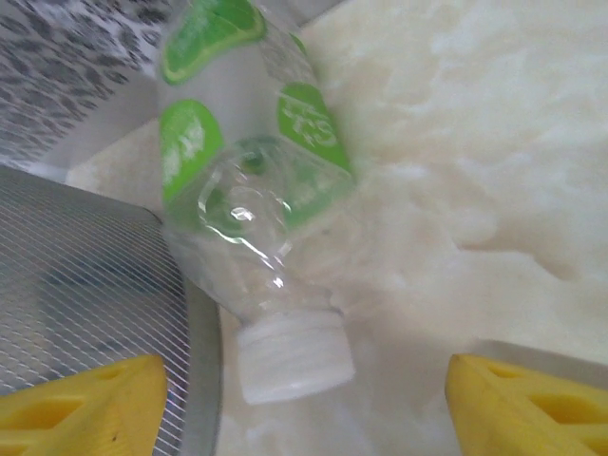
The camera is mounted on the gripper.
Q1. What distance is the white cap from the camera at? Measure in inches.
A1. 4 inches

